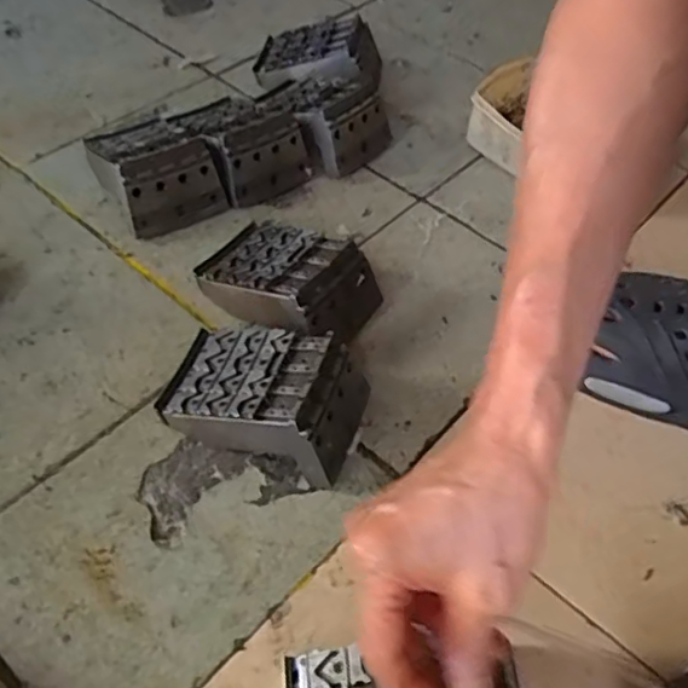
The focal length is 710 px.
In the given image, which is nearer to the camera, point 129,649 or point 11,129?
point 129,649

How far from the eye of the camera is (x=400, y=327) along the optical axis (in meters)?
0.59

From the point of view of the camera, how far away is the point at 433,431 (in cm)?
52.6

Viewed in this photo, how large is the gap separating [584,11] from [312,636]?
0.38 metres

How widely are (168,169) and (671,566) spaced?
19.58 inches

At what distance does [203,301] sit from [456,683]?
372 millimetres

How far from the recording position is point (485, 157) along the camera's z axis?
745mm

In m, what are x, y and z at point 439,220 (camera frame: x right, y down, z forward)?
(0.092, -0.118, 0.675)

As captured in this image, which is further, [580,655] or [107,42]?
[107,42]

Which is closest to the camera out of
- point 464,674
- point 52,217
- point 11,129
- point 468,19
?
point 464,674

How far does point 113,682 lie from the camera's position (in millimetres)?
406

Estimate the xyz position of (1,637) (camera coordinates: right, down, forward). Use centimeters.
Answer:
(-20.1, 17.3, 41.6)

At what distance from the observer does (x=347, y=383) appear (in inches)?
19.88

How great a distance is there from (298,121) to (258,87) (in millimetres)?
154

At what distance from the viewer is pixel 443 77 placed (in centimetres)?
84.7

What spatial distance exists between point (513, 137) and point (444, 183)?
81 millimetres

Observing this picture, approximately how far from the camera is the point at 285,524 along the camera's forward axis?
47.5 cm

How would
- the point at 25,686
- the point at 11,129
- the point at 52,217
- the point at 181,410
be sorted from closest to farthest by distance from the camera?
the point at 25,686, the point at 181,410, the point at 52,217, the point at 11,129

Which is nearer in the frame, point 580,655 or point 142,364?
point 580,655

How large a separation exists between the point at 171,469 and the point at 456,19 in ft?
2.45

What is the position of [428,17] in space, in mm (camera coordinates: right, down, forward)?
(113, -437, 938)

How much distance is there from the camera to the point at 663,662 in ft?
1.44

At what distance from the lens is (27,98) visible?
0.74 metres
